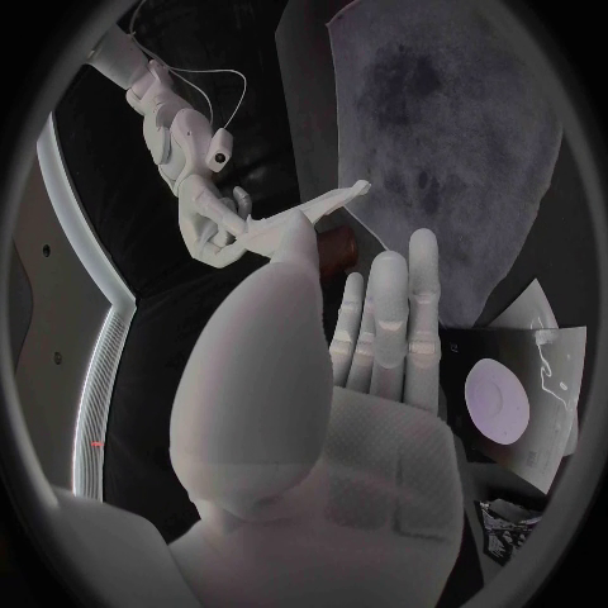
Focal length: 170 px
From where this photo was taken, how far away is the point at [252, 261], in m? 1.008 m
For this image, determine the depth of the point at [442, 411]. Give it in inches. 7.7 in
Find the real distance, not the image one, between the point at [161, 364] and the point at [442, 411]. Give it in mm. 1183 mm
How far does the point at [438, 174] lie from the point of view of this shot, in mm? 122 mm
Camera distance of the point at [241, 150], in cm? 81.2 cm
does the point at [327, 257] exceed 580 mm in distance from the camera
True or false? False
